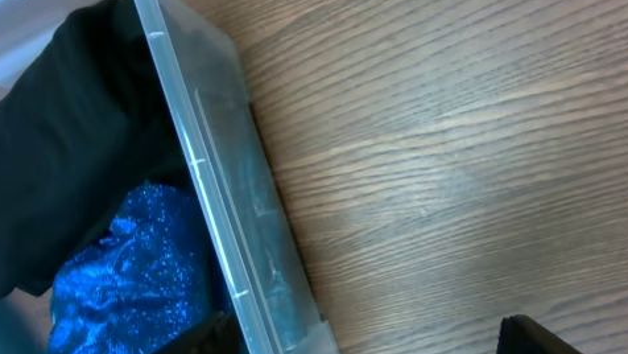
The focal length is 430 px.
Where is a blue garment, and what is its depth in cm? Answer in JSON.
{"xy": [131, 285], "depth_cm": 28.0}
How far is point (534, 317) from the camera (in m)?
0.334
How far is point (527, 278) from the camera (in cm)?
33.4
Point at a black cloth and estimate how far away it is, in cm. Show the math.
Pixel: (73, 140)
Opposite edges: (9, 92), (108, 222)
Size in the image = sqrt((108 - 9)**2 + (222 - 92)**2) = 163 px
True size ~ 10.4 cm
Depth = focal length * true size / size in the image = 430 * 10.4 / 163 = 27.4 cm
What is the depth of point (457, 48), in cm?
34.1
